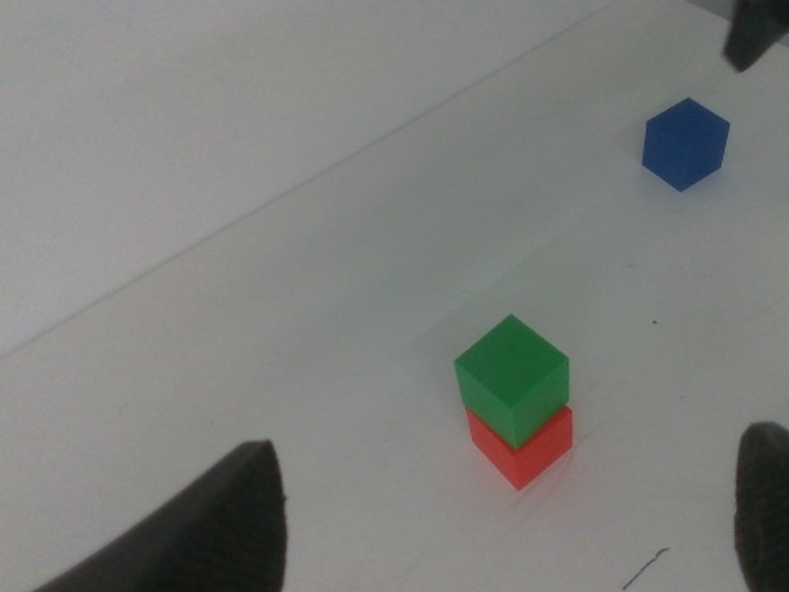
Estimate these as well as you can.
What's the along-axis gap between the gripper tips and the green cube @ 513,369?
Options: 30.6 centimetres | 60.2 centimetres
30.6 centimetres

